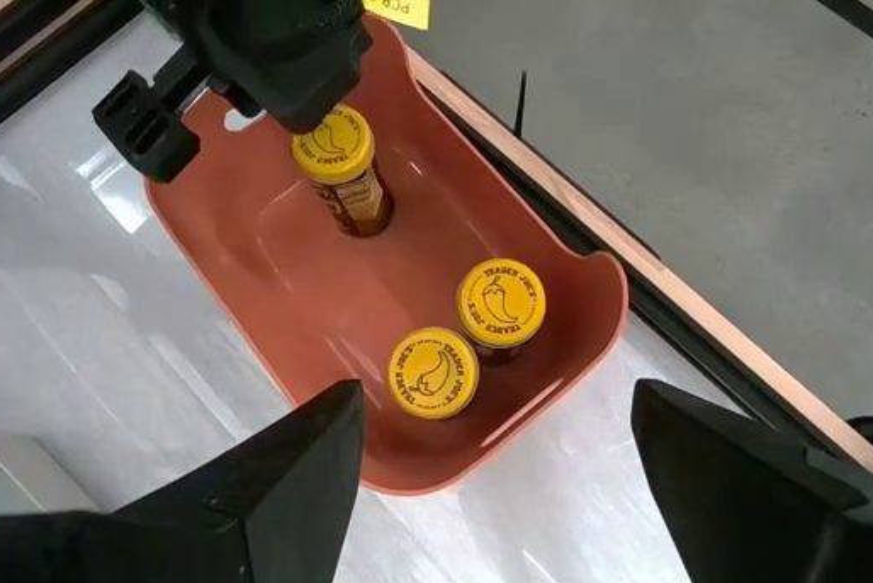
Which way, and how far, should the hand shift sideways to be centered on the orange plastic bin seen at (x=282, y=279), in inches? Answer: 5.6 left
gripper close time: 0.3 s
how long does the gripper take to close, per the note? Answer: The gripper close time is 0.3 s.
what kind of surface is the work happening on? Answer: It's happening on a shiny, light grey tabletop.
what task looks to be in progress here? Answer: A gripper seems to be placing jars into a bin or picking them out of it.
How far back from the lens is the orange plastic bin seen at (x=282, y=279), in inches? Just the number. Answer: 17.0
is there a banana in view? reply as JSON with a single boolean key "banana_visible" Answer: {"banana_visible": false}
